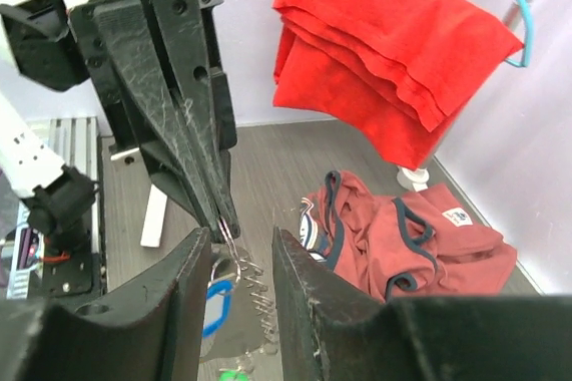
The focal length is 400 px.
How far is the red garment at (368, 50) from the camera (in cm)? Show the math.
Real size ≈ 30.2 cm
Edges: (274, 4), (467, 100)
Size in pixels = sqrt((467 - 274)^2 + (100 - 4)^2) = 216 px
Distance = focal length * real size / size in pixels = 400 * 30.2 / 216 = 55.9 cm
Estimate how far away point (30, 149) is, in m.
0.492
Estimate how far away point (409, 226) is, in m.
0.679
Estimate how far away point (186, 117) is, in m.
0.189
